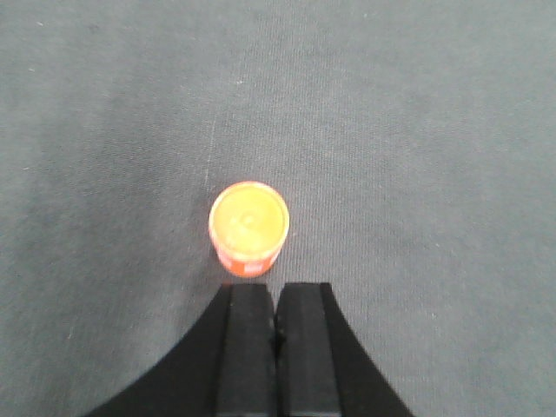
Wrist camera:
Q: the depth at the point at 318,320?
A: 3.8 inches
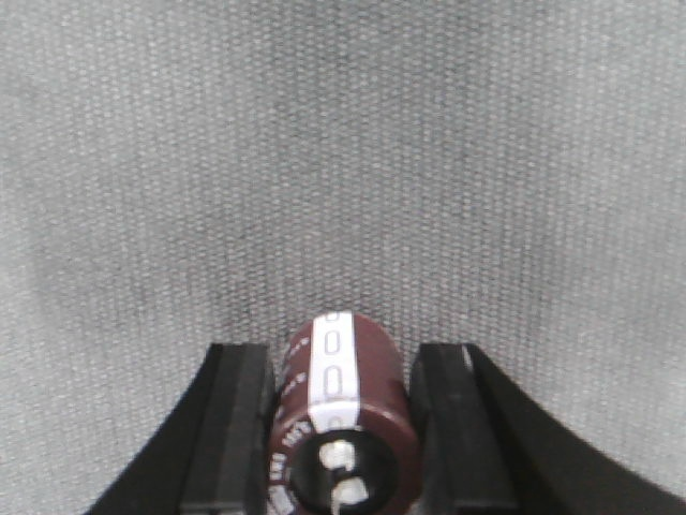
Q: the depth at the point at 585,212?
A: 4.7 inches
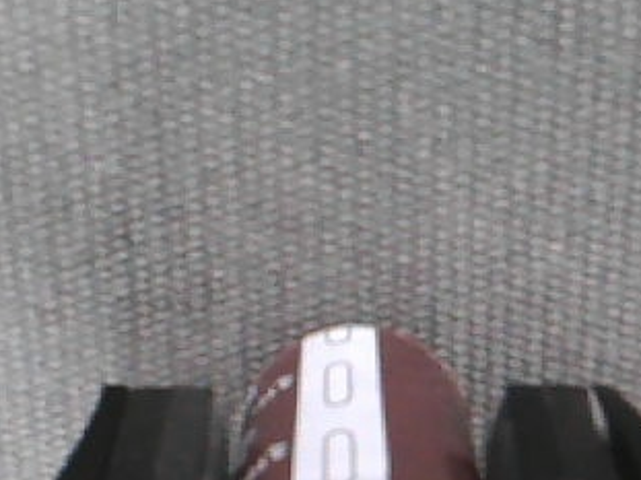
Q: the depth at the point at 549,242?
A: 4.8 inches
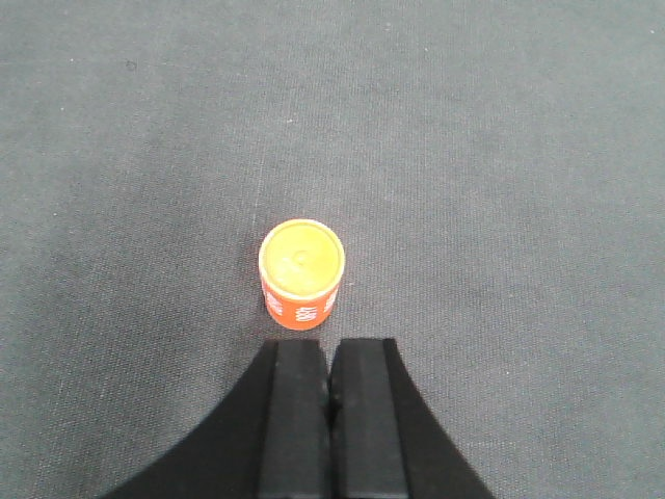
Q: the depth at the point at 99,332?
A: 12.6 inches
